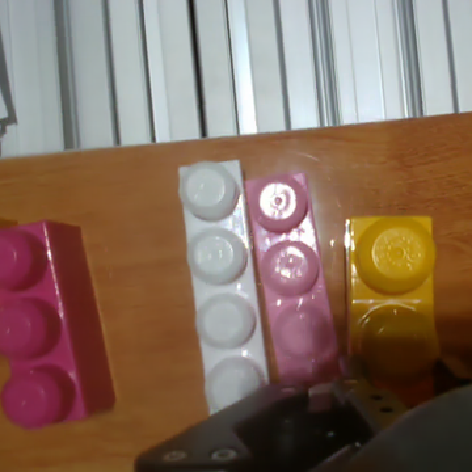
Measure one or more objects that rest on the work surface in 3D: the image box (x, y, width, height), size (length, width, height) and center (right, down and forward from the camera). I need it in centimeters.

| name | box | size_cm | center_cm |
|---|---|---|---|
| white toy brick | [180, 160, 87, 253] | [11.2, 3.1, 3.8] | [-0.5, 2.2, 29.3] |
| magenta toy brick | [245, 173, 93, 211] | [9.7, 3.1, 3.6] | [2.8, 2.2, 29.0] |

